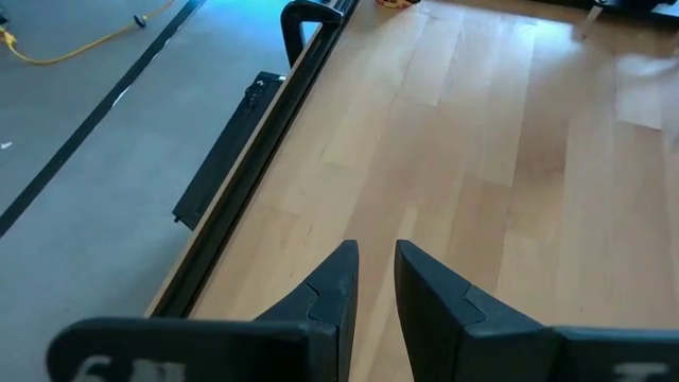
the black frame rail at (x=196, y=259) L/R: left
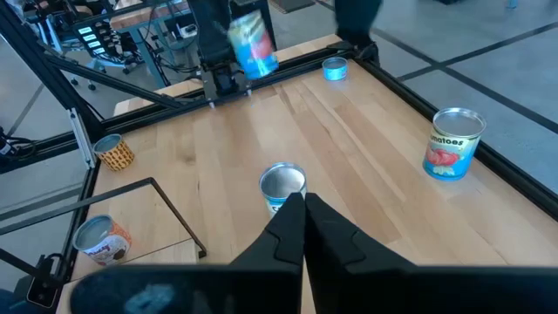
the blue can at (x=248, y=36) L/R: left
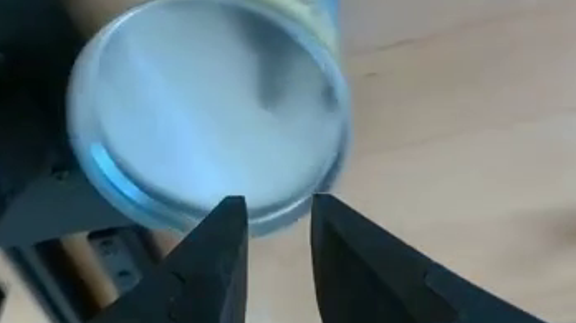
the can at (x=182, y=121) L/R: left
